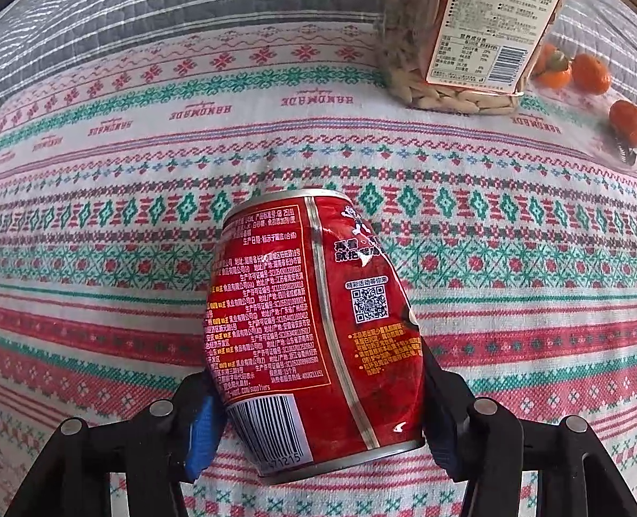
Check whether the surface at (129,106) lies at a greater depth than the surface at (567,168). Yep.
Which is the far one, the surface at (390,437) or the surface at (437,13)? The surface at (437,13).
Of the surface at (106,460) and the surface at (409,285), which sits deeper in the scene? The surface at (409,285).
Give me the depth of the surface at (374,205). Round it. 14 cm.
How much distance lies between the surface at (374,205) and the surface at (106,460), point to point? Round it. 14 cm.
